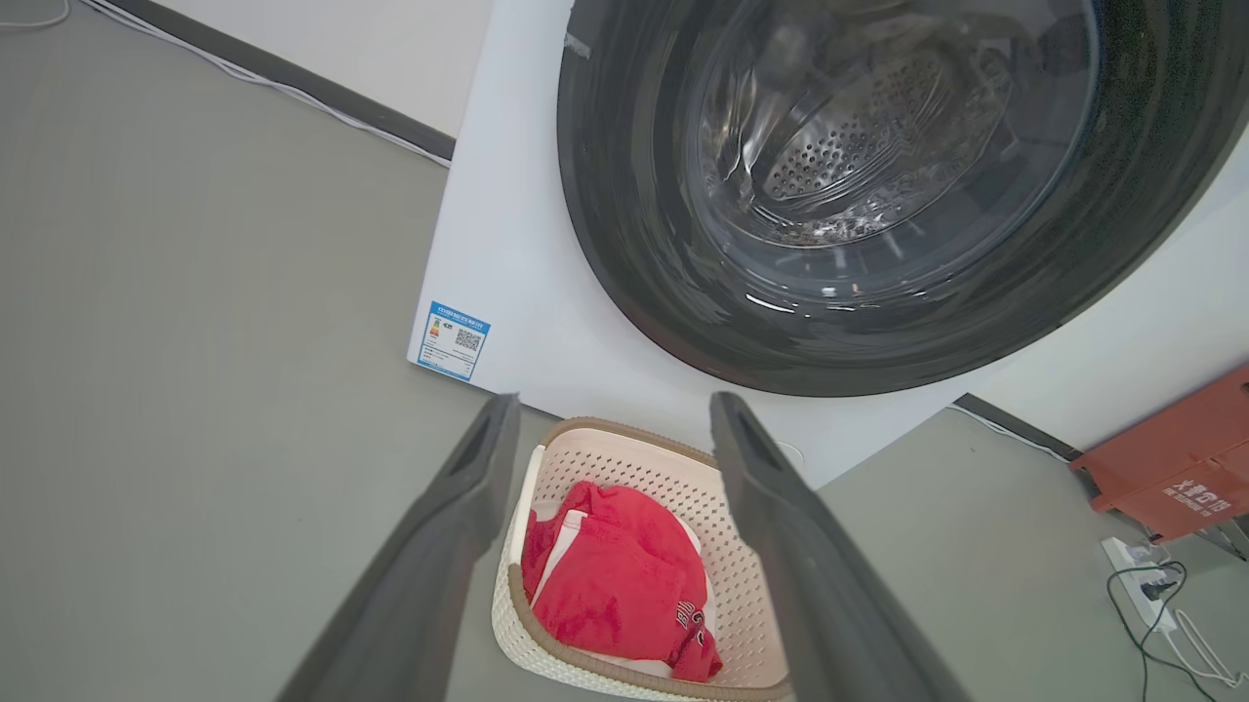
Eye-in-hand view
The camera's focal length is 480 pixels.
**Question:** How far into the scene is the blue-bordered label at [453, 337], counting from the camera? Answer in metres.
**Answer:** 0.580 metres

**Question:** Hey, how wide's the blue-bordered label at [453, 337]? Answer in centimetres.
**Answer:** 7.2 centimetres

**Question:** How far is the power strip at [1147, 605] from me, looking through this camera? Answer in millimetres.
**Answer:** 1063 millimetres

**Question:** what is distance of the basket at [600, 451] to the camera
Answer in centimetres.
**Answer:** 55.4 centimetres

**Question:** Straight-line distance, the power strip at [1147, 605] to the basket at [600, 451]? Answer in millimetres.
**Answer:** 1457 millimetres

